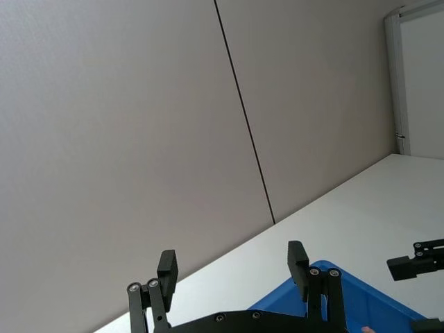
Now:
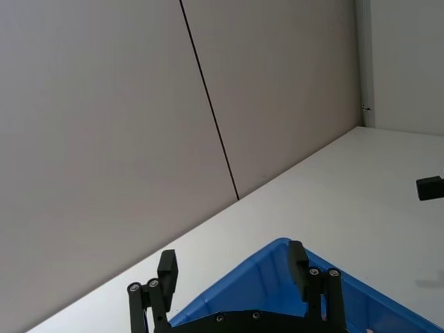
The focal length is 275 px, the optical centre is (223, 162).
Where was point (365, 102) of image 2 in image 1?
[400, 130]
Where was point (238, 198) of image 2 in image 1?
[274, 222]
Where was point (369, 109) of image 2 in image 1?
[403, 137]
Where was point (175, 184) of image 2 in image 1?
[215, 207]
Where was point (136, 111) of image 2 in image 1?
[184, 140]
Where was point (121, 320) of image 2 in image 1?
out of view
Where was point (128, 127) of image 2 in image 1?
[177, 154]
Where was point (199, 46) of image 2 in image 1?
[240, 82]
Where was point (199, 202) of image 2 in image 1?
[237, 225]
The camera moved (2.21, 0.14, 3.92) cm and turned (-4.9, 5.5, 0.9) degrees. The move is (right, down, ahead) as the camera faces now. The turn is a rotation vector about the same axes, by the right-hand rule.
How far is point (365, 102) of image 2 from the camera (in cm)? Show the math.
Same point in image 1: (400, 130)
Lens distortion: small
Without the rotation = (400, 130) rotated by (4.9, -5.5, -0.9) degrees = (366, 106)
Parallax in y = 106 − 102 = 4 px, too small to triangulate
Depth by eye ≈ 69.5 cm
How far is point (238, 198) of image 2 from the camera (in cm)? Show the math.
Same point in image 1: (274, 222)
Lens distortion: small
Without the rotation = (274, 222) rotated by (4.9, -5.5, -0.9) degrees = (247, 197)
Parallax in x = 247 − 238 = 9 px, too small to triangulate
Depth by eye ≈ 59.1 cm
